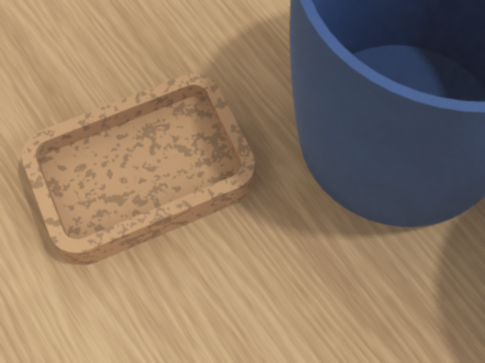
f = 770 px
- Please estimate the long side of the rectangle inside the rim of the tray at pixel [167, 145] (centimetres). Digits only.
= 6
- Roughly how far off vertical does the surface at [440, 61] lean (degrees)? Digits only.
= 90
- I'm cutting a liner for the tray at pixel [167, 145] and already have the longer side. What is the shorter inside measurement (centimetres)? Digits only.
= 4
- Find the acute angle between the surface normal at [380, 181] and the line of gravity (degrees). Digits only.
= 86
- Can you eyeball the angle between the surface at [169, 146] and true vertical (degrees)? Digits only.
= 90
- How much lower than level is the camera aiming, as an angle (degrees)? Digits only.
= 66
